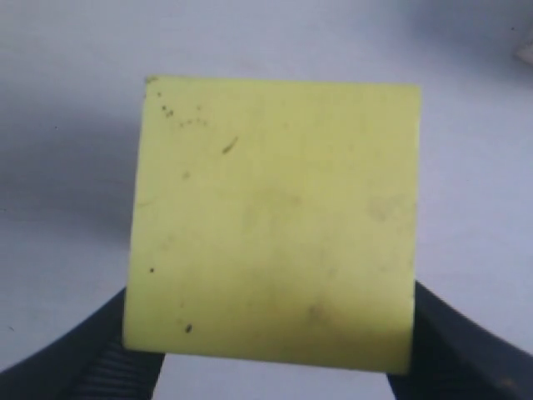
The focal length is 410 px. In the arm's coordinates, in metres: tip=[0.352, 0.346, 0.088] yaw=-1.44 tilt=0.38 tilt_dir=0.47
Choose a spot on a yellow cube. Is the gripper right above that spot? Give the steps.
Yellow cube: pixel (271, 222)
Going straight down, the gripper lands at: (290, 245)
Offset right in the picture: about 0.003 m
Offset up in the picture: about 0.026 m
Picture right, in the arm's axes = (cos(yaw), sin(yaw)) = (cos(-1.44), sin(-1.44)) = (0.130, -0.991)
Picture up, in the arm's axes = (-sin(yaw), cos(yaw)) = (0.991, 0.130)
Move = offset right * picture right + offset up * picture up = 0.003 * (0.130, -0.991) + 0.026 * (0.991, 0.130) = (0.026, 0.000) m
Goal = tip + move = (0.352, 0.346) + (0.026, 0.000) = (0.378, 0.346) m
Length of the move = sqrt(0.026^2 + 0.000^2) = 0.026 m
Lined up (within 0.02 m)? 0.026 >= 0.02, so no
